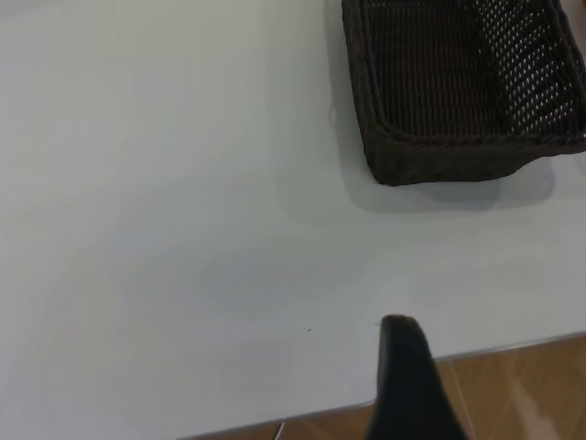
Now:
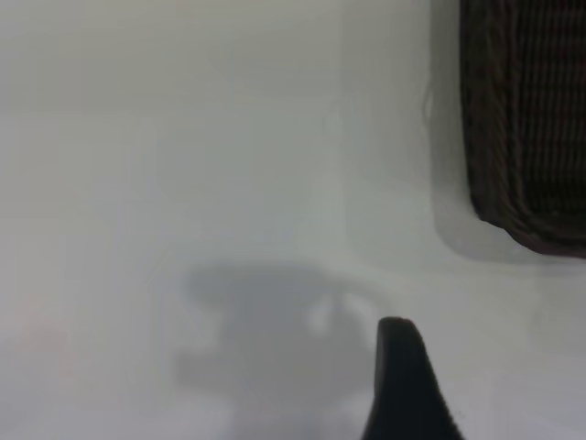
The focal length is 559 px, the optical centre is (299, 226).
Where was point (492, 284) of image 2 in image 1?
[394, 230]
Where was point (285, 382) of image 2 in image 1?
[232, 314]
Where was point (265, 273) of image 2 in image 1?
[213, 233]
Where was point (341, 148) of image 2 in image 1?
[268, 144]
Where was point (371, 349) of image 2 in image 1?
[302, 284]
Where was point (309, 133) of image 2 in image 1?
[243, 136]
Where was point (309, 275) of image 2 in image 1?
[249, 232]
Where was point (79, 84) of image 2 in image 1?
[66, 114]
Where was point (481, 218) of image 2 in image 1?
[379, 181]
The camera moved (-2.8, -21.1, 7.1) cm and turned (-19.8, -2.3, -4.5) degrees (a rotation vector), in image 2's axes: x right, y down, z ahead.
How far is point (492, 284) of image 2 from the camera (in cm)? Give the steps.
In image 1: (394, 230)
Lens distortion: small
With the camera's turn undone = (394, 230) rotated by (19.8, 2.3, 4.5) degrees = (431, 38)
Shift in y = 38 - 284 = -246 px
Pixels from centre = 38 - 226 = -188 px
Depth = (focal length * move down - pixels from centre * move ahead) / shift = (559 * (-21.1) - (-188) * 7.1) / (-246) = (-11794.9 - (-1334.8)) / (-246) = -10460.1 / (-246) = 42.5 cm
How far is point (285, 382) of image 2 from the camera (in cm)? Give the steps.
In image 1: (232, 314)
Lens distortion: small
With the camera's turn undone = (232, 314) rotated by (19.8, 2.3, 4.5) degrees = (255, 114)
Shift in y = 114 - 382 = -268 px
Pixels from centre = 114 - 226 = -112 px
Depth = (focal length * move down - pixels from centre * move ahead) / shift = (559 * (-21.1) - (-112) * 7.1) / (-268) = (-11794.9 - (-795.2)) / (-268) = -10999.7 / (-268) = 41.0 cm
